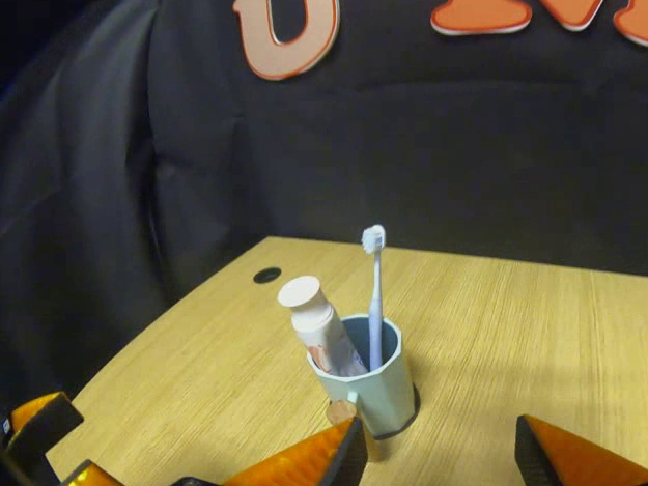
Input: From this vantage point, how far off is the desk at (618,347)? Use a full sentence.
Output: The z-distance from the camera to the desk at (618,347) is 22.7 cm.
Input: How far away does the cup at (383,386) sit from the point where this was shot? Use a full sentence.
Output: The camera sees the cup at (383,386) at a depth of 20.0 cm.
Input: Tell me the distance from the camera to the surface at (583,230). Use a full sentence.
Output: The camera sees the surface at (583,230) at a depth of 31.2 cm.
Input: In this picture, how far from the camera is the surface at (326,277)? Use a full sentence.
Output: The surface at (326,277) appears at a camera distance of 50.5 cm.
Input: Compare the depth of the surface at (355,160) and the surface at (456,402); which is closer to the camera? Use a full sentence.
Output: From the camera's viewpoint, the closer of the surface at (355,160) and the surface at (456,402) is the surface at (456,402).
Input: what is distance between the surface at (456,402) and the desk at (618,347)
Use a full sentence.
Output: Going straight from the surface at (456,402) to the desk at (618,347) covers 19.5 cm.
